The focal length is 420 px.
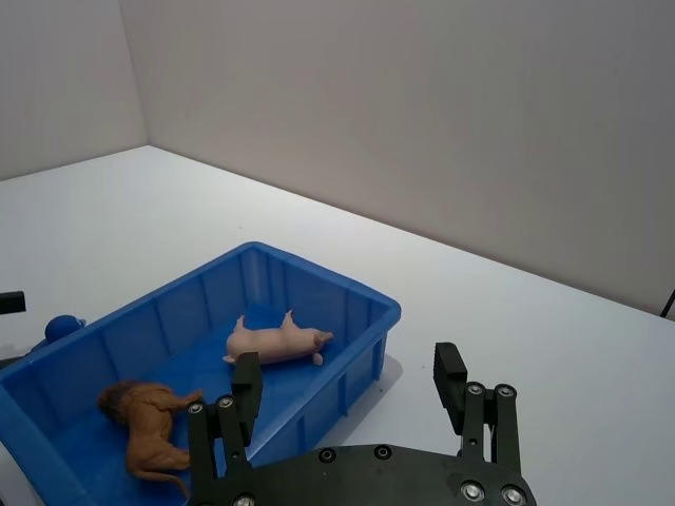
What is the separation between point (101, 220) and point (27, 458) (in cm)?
45.7

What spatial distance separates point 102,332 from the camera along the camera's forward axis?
314mm

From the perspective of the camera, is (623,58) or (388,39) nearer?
(623,58)

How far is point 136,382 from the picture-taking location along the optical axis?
313 millimetres

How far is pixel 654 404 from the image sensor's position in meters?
0.339

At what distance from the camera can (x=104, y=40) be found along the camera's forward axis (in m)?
0.765

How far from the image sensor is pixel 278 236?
577mm

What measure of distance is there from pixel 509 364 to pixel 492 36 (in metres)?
0.333

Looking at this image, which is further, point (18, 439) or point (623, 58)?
point (623, 58)

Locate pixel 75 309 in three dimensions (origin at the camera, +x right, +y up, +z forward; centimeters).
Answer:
(-28.2, -6.0, 44.5)

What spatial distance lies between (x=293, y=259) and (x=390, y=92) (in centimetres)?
27.0

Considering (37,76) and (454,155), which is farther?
(37,76)

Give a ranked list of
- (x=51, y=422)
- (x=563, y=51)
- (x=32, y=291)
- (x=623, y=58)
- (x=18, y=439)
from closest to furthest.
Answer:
(x=18, y=439) < (x=51, y=422) < (x=623, y=58) < (x=563, y=51) < (x=32, y=291)

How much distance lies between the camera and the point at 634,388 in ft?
1.157

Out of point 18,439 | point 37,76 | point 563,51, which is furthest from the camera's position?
point 37,76

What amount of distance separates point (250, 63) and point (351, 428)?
1.820ft

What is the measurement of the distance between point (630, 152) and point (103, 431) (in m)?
0.522

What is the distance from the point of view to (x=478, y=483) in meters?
0.103

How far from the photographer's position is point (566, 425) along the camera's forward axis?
12.70 inches

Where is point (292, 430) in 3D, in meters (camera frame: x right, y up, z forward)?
(-0.028, -0.113, 0.264)

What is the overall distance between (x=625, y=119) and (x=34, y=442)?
0.526 metres

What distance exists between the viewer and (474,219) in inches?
20.78

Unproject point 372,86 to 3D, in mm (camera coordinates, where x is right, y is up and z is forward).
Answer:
(47, 215, 533)
